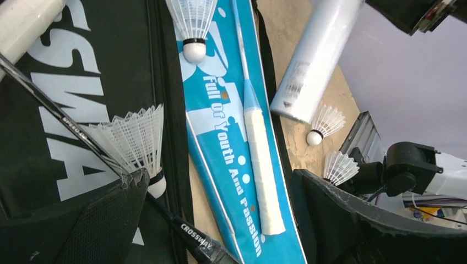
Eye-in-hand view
Question: If the white-wrapped racket handle at pixel (273, 227) were reflected across the gripper in the camera view, which side of the gripper would it end up on, right or left?
Answer: Left

Question: A box must be placed so both the white-wrapped racket handle at pixel (273, 227) and the thin dark racket shaft at pixel (34, 93) are to its right in the image. Which one should it sit just beside, the white-wrapped racket handle at pixel (273, 227) or the thin dark racket shaft at pixel (34, 93)?
Answer: The thin dark racket shaft

Question: If the camera focused exactly on the white feather shuttlecock at pixel (328, 122), would the thin dark racket shaft at pixel (34, 93) be blurred because it lies behind the focus or in front of the focus?
Answer: In front of the focus

Question: Is a leftward move in the image the correct choice for getting from the white feather shuttlecock at pixel (328, 122) to the thin dark racket shaft at pixel (34, 93)?
Answer: Yes

Question: In image coordinates where y increases downward, which object has the smaller y value: the white-wrapped racket handle at pixel (273, 227) or the thin dark racket shaft at pixel (34, 93)?
Answer: The thin dark racket shaft

